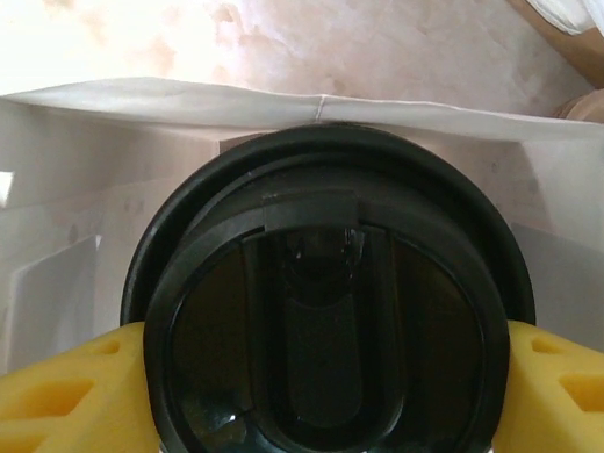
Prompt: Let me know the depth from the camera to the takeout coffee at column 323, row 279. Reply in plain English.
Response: I'd estimate 82 mm.

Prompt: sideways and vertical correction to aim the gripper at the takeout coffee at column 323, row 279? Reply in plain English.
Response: Approximately 1 mm to the left and 20 mm up.

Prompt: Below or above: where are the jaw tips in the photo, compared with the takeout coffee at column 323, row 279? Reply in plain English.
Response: The jaw tips appear below the takeout coffee at column 323, row 279 in the photo.

